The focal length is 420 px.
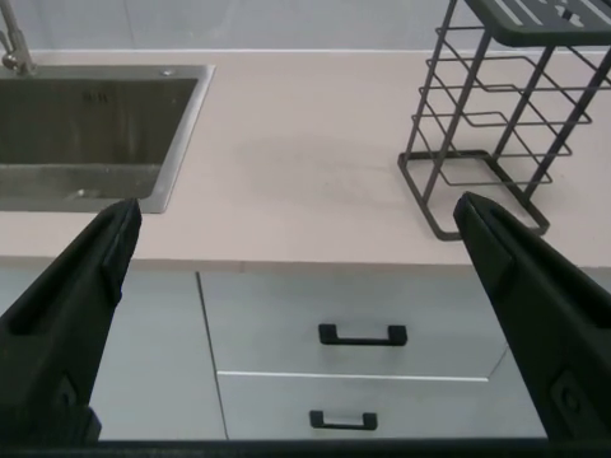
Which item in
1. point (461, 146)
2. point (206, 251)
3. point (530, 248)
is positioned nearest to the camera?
point (530, 248)

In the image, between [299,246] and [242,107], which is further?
[242,107]

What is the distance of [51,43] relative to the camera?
0.769 m

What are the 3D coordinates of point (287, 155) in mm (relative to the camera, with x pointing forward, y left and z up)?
(530, 25, 92)

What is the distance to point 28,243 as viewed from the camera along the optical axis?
386 millimetres

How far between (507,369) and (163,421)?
1.684ft

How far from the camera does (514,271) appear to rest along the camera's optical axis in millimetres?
106

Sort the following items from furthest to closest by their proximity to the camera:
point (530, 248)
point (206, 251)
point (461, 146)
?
point (461, 146) > point (206, 251) > point (530, 248)

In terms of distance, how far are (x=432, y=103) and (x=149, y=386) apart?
60.0cm

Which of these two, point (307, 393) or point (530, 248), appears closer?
point (530, 248)

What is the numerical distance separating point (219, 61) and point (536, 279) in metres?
0.771

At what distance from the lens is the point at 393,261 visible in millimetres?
403

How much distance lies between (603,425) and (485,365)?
527 mm

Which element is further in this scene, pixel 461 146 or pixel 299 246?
pixel 461 146

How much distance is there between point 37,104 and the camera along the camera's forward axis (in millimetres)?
693

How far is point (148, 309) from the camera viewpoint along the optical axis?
1.455 ft

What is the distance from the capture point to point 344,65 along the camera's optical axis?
78.1 centimetres

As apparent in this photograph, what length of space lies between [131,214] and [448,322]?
438 mm

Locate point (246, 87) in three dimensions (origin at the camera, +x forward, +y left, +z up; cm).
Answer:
(68.5, 9.9, 23.4)

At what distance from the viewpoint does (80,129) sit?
721mm

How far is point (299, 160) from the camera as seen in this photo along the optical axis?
20.54 inches

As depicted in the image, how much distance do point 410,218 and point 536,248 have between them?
0.351m

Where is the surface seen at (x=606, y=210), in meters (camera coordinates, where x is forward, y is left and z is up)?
(0.483, -0.329, 0.020)
